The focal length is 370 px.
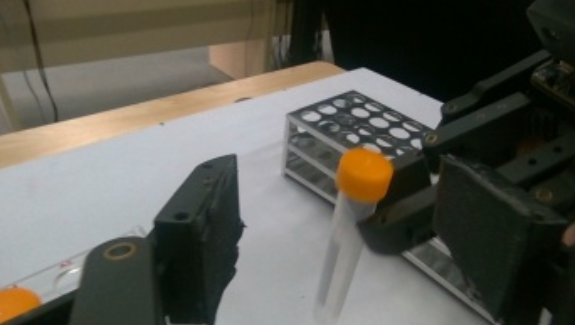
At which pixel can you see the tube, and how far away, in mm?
[347,236], 159 mm

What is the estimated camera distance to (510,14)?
98.5cm

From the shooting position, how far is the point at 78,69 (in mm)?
2171

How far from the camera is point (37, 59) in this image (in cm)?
132.2

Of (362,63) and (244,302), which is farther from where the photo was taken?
(362,63)

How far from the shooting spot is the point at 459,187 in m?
0.089

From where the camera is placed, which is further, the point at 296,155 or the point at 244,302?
the point at 296,155

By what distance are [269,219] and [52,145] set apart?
0.282 meters

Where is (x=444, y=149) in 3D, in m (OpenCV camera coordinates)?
(0.073, -0.006, 0.167)

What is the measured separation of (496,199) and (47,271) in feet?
0.679

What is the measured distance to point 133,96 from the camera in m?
1.952

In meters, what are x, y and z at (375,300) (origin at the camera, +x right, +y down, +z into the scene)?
(0.067, 0.105, 0.272)

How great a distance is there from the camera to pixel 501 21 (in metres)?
1.010

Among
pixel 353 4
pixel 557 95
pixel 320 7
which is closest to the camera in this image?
pixel 557 95

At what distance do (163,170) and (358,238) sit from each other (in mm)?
271

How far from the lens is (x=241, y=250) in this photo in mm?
303

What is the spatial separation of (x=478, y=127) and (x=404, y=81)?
4.209ft

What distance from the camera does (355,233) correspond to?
157mm
